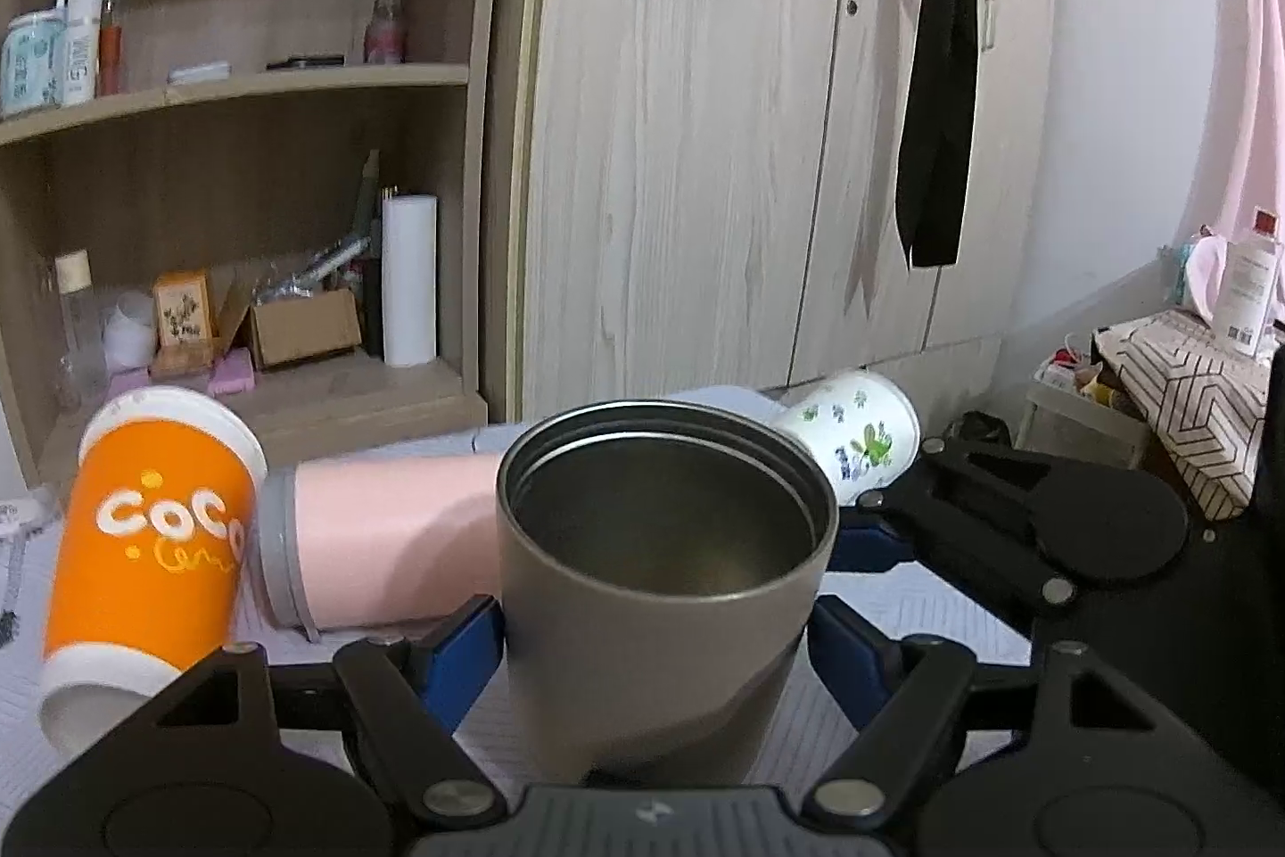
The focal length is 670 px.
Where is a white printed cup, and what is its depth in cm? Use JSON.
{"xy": [856, 424], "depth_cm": 33.7}
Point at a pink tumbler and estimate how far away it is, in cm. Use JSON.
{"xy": [371, 540], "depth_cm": 21.8}
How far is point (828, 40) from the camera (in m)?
0.68
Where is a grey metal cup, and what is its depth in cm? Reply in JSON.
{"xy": [663, 537], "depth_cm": 16.6}
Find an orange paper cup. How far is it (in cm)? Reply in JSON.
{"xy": [173, 473], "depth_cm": 19.6}
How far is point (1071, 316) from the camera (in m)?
1.20
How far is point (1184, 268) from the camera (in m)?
0.82
